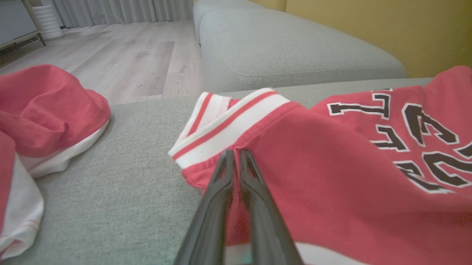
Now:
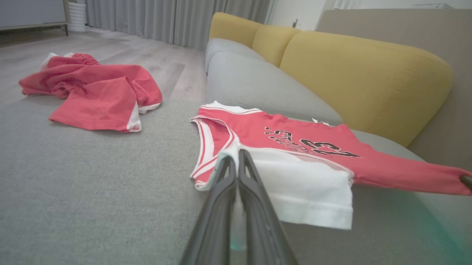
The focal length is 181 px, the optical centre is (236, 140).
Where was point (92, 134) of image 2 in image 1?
out of view
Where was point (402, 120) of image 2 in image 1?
out of view
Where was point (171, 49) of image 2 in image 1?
[156, 28]
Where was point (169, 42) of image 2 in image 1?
[152, 20]
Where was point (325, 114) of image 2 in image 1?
[379, 61]
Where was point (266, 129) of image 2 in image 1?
hidden
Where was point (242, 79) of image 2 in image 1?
[245, 38]
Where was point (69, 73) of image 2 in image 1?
out of view
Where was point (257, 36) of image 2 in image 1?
out of view
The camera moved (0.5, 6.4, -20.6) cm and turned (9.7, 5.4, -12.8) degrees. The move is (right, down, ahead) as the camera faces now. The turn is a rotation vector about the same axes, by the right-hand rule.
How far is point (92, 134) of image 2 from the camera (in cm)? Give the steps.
Match in image 1: out of view, so can't triangulate
Depth: about 25.9 cm
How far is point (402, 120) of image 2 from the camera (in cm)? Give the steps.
Match in image 1: out of view, so can't triangulate
Depth: about 71.3 cm
